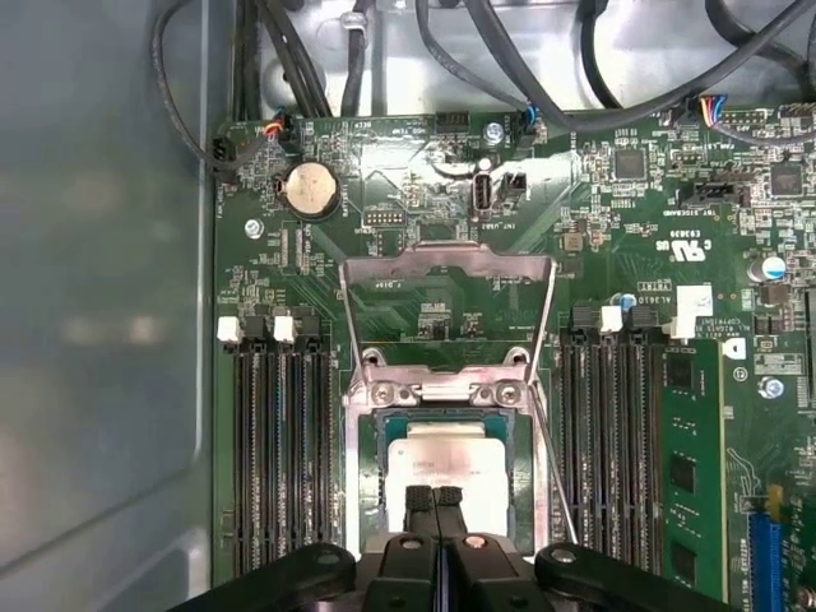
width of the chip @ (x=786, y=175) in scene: 1.2 centimeters
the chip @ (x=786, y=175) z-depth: 18.9 centimeters
